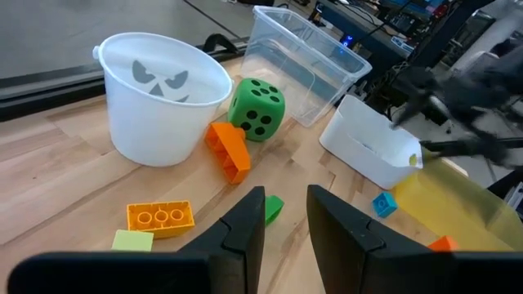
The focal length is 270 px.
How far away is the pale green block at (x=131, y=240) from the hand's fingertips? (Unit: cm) 19 cm
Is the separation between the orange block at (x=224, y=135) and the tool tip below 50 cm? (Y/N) Y
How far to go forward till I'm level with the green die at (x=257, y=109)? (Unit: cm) 32 cm
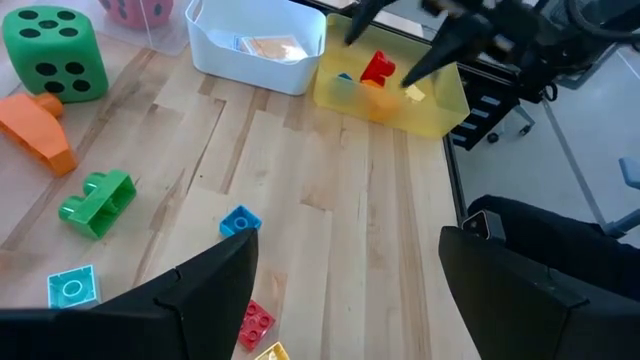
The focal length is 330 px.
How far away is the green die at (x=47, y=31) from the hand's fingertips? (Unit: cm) 43 cm
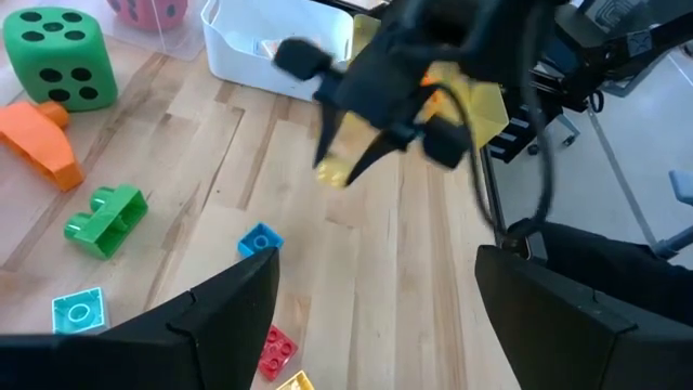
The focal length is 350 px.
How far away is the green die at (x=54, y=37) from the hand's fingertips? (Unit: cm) 42 cm
